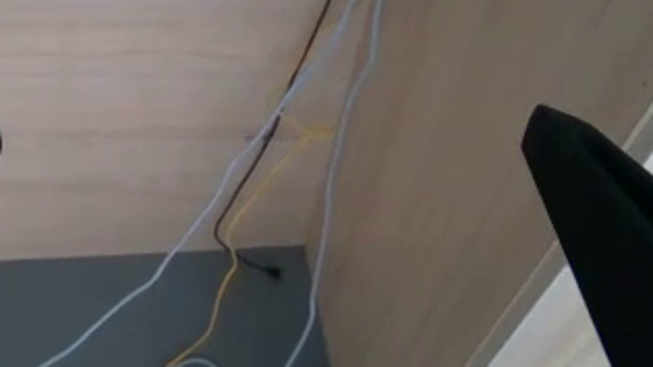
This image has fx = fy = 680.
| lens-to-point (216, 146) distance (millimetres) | 1084 |
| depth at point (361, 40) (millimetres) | 964 |
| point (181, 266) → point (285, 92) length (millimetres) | 413 |
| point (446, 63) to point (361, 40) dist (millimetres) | 238 |
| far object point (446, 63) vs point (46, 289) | point (46, 289) |
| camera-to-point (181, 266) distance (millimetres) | 1244 |
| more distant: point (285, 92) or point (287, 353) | point (287, 353) |
